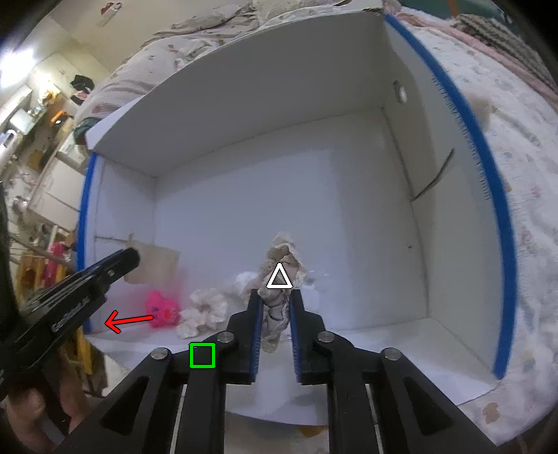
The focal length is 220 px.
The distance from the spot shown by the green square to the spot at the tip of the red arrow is 0.21 m.
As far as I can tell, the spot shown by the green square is 0.07 m from the camera.
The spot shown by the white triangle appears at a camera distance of 0.13 m.
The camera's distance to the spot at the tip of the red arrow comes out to 0.18 m.
